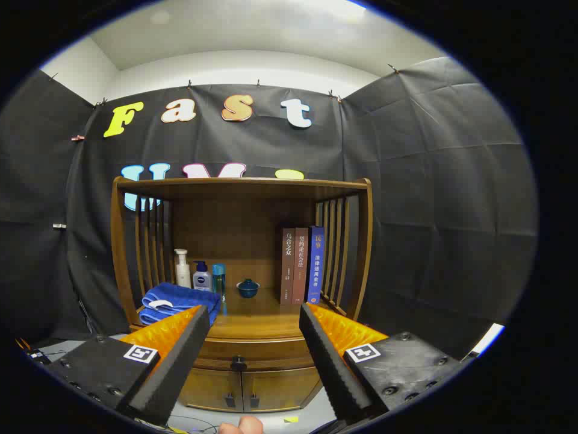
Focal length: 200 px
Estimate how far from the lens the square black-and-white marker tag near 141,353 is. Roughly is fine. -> 0.05 m, roughly.
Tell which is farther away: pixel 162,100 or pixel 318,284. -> Pixel 162,100 is further.
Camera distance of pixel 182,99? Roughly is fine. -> Its depth is about 0.95 m.
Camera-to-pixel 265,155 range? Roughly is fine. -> I'd say 1.08 m.
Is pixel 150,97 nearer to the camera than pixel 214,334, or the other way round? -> Pixel 214,334 is the nearer one.
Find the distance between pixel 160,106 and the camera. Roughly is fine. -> Roughly 0.90 m from the viewpoint.
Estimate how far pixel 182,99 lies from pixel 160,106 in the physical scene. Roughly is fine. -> It's about 0.16 m.
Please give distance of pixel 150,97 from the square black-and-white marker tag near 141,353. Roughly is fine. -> approx 1.60 m
